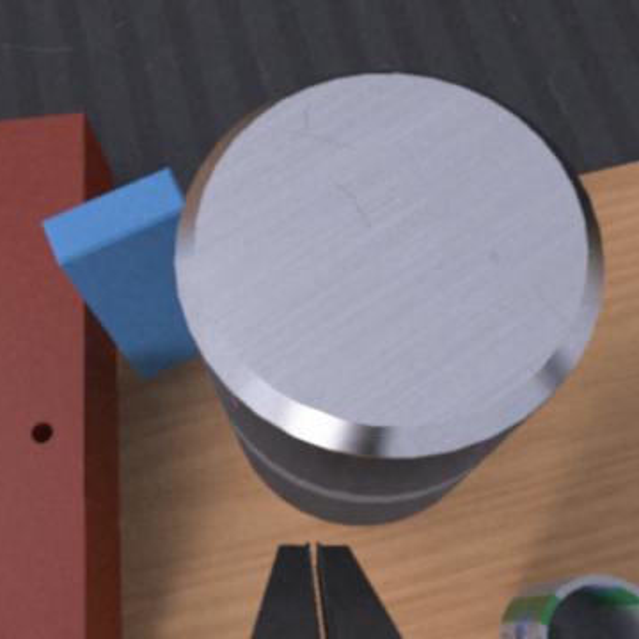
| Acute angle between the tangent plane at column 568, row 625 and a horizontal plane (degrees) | 0 |
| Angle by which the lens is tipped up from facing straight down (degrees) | 20 |
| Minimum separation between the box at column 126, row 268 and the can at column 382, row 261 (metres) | 0.006 |
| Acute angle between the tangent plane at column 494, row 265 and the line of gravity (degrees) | 90 |
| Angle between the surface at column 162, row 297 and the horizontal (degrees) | 90 |
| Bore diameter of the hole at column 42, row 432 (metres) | 0.006 |
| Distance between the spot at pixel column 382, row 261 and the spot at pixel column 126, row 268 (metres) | 0.067 |
